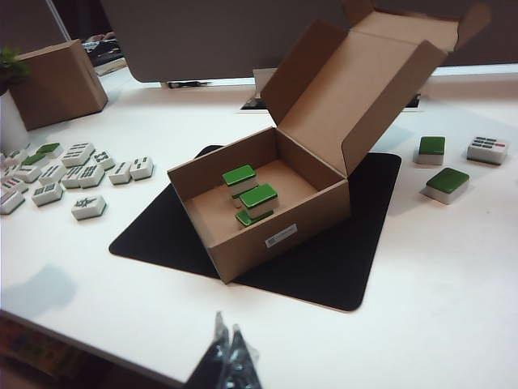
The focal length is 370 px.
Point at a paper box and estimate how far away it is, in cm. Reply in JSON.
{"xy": [342, 84], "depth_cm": 53.4}
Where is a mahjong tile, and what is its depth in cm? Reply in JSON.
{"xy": [141, 169], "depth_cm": 66.6}
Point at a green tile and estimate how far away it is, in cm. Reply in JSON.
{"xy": [448, 178], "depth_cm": 47.3}
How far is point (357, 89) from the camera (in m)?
0.512
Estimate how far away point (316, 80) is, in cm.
57.5
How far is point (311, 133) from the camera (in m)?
0.536
